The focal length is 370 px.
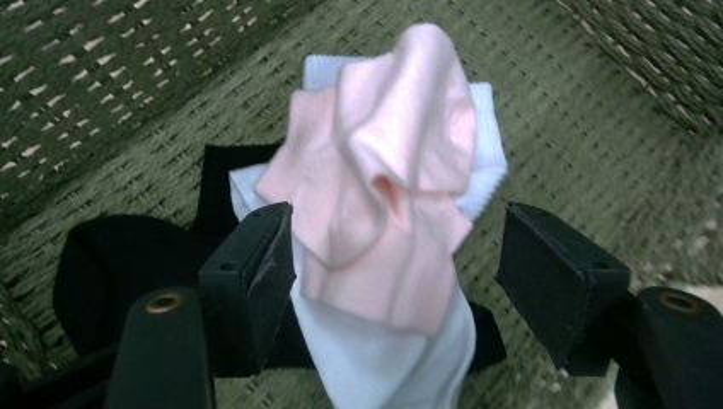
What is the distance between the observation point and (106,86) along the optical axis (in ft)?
0.591

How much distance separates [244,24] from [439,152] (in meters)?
0.139

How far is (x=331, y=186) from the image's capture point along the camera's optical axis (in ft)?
0.536

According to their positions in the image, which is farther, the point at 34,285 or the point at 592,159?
the point at 592,159

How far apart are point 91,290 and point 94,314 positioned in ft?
0.037

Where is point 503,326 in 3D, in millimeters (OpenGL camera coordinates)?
(82, -70, -213)

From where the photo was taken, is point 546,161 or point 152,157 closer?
point 152,157

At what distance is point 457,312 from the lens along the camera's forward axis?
0.618 feet

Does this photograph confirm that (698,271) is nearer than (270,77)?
Yes

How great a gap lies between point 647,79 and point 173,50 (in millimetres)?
304

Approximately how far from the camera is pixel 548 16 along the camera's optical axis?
26.5 centimetres

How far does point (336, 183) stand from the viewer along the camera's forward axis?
162 millimetres

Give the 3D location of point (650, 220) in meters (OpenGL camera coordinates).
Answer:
(0.170, -0.009, -0.216)

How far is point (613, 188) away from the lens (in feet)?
0.794

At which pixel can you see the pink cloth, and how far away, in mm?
[401,154], 147 mm

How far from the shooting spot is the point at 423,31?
0.163 m

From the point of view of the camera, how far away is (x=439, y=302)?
0.166 metres

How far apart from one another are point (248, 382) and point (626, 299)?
17.8 cm
